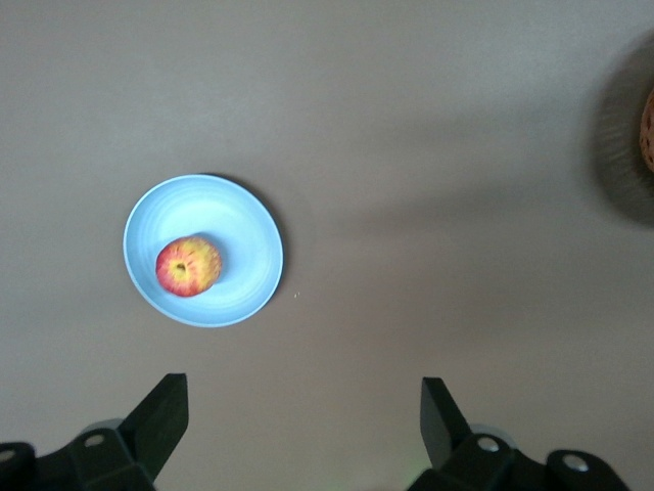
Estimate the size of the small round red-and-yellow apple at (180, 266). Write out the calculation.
Physical span ~ 7.3 cm
Edges: (156, 266), (221, 266)
Apparent span = 221 - 156 = 65 px
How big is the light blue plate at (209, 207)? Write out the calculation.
Physical span ~ 20.1 cm
Edges: (124, 251), (282, 251)
Apparent span = 282 - 124 = 158 px
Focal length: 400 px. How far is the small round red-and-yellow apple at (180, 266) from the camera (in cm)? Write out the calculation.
Depth = focal length * physical span / apparent span = 400 * 7.3 / 65 = 44.9 cm
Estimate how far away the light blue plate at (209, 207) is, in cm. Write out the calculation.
Depth = focal length * physical span / apparent span = 400 * 20.1 / 158 = 50.9 cm
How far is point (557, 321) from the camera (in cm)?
54.3
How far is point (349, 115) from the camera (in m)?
0.469
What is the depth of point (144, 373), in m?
0.573
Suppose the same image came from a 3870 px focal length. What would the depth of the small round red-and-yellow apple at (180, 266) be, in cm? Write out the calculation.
Depth = focal length * physical span / apparent span = 3870 * 7.3 / 65 = 434.6 cm
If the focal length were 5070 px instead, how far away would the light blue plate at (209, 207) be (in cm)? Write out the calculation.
Depth = focal length * physical span / apparent span = 5070 * 20.1 / 158 = 645.0 cm
